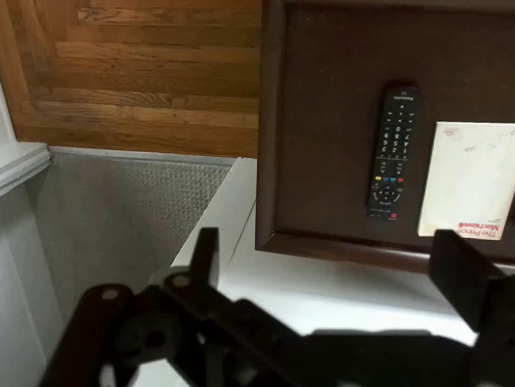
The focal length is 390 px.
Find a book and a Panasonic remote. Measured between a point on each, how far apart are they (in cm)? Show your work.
Book: pixel (477, 177), depth ≈ 58.0 cm
Panasonic remote: pixel (391, 153), depth ≈ 57.4 cm
Difference in the image plane ≈ 13.3 cm
Depth difference = 58.0 - 57.4 = 0.6 cm
Straight-line distance = √(difference in the image plane² + depth difference²) = √(13.3² + 0.6²) = 13.3 cm
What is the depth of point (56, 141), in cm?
158.7
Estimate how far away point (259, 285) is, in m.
0.799
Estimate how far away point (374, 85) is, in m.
0.563
